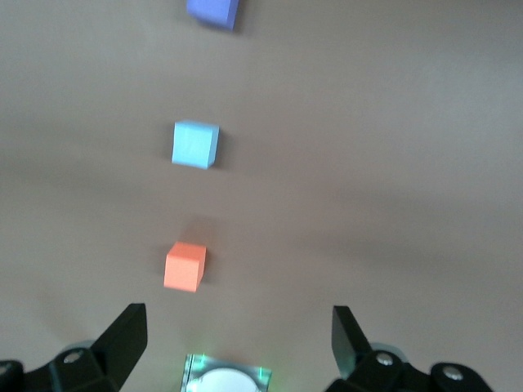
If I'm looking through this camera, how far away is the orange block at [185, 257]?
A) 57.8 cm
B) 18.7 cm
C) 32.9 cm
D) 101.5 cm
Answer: A
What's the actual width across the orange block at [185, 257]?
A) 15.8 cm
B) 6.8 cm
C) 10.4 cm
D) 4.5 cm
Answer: B
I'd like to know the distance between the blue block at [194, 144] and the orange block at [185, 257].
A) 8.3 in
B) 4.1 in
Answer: A
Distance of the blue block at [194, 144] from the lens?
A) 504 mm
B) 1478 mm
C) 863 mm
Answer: A
